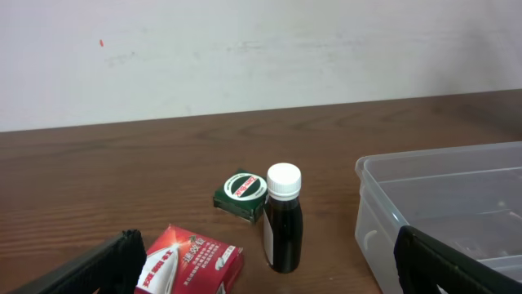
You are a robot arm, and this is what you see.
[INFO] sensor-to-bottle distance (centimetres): 23.5
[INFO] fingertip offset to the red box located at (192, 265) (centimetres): left: 6.3, down: 12.9 and forward: 9.7
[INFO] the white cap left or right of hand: right
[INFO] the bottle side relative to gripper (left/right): right
